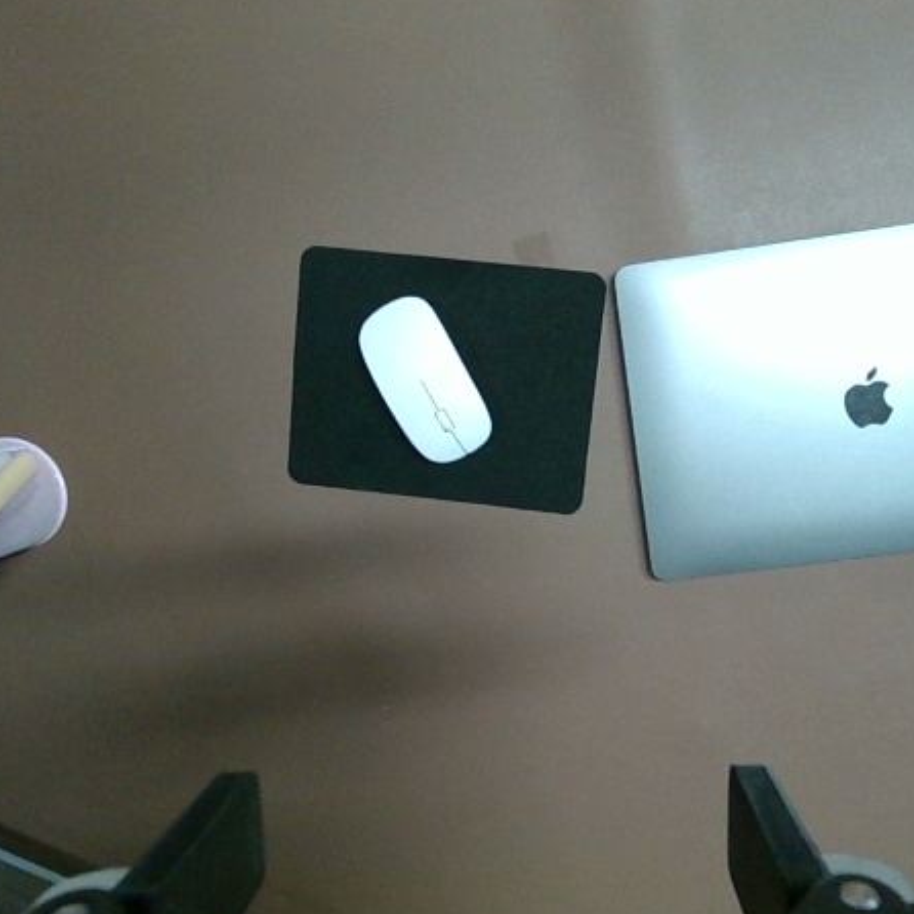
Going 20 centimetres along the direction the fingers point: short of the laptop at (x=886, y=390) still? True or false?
True

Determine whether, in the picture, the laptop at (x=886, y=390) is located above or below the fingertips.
The laptop at (x=886, y=390) appears above the fingertips in the picture.

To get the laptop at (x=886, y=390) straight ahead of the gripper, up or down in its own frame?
You'd move up.

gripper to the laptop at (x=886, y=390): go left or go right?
I'm going with right.

